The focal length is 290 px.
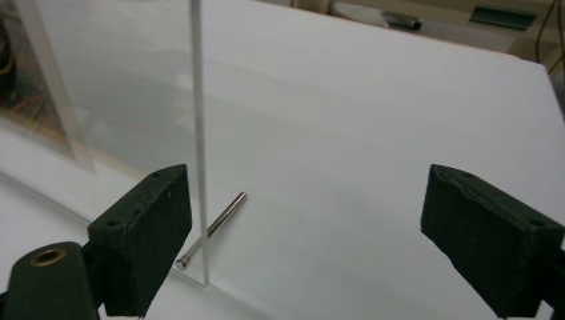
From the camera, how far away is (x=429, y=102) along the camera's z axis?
1.021ft

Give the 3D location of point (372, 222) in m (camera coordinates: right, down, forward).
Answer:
(0.064, 0.044, 0.205)

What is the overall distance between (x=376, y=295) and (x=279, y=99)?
0.666 feet

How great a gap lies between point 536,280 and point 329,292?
0.122 metres

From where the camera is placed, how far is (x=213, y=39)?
0.394 meters

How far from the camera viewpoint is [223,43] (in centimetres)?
38.6

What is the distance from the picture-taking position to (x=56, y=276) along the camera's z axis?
5.3 centimetres

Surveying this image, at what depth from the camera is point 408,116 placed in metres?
0.291

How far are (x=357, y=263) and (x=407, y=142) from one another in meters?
0.133

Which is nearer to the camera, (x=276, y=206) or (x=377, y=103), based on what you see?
(x=276, y=206)

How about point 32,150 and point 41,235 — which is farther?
point 32,150

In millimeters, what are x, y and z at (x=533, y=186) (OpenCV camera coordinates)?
(205, 21, 234)

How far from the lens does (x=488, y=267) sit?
0.072 metres

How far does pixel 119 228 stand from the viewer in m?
0.061

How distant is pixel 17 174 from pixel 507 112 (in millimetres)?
452

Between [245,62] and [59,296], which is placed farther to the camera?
[245,62]

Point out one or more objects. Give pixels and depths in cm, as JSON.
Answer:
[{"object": "pin", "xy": [213, 228], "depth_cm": 19.6}]

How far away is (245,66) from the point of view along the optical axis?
1.137 ft
